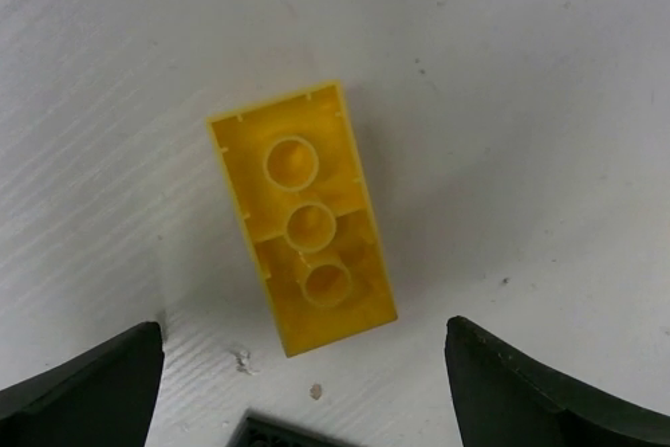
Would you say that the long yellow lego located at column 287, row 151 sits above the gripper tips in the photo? yes
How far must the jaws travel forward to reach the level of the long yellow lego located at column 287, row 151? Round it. 0.02 metres
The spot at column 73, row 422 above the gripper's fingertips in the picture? no
